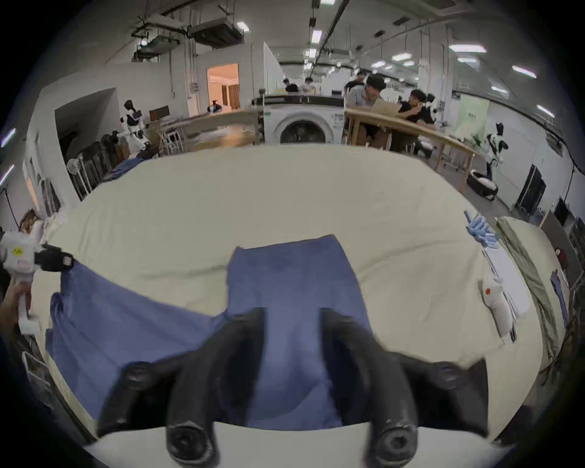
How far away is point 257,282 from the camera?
21.8 centimetres

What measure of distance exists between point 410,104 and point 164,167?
7.730 ft

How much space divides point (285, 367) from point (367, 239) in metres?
0.239

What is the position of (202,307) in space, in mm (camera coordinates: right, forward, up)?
(-118, 196, -97)

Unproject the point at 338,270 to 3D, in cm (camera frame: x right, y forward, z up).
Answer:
(6.2, 22.8, -5.0)

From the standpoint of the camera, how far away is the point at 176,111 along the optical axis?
3.801 meters

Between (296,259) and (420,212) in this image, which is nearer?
(296,259)

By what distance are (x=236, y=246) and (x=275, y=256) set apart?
7.4 cm

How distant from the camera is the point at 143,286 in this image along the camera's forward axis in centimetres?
20.6

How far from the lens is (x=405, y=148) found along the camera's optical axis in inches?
62.84

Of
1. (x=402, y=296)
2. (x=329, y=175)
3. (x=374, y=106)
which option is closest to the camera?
(x=402, y=296)

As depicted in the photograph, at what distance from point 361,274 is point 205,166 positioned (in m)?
0.630

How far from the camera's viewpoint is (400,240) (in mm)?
286

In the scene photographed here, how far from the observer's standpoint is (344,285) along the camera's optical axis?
211 millimetres

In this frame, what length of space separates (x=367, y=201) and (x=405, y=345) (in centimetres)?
31.1

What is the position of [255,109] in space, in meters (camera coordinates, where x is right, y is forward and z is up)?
(-0.272, 1.048, 0.915)

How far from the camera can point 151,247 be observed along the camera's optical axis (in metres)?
0.267

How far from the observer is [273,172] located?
497 mm

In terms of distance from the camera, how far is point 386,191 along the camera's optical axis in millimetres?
424

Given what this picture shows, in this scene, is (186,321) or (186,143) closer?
(186,321)

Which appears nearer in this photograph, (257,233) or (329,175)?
(257,233)

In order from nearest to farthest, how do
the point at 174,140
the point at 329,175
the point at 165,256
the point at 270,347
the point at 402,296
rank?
the point at 270,347 → the point at 402,296 → the point at 165,256 → the point at 329,175 → the point at 174,140

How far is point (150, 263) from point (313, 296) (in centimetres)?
28.3
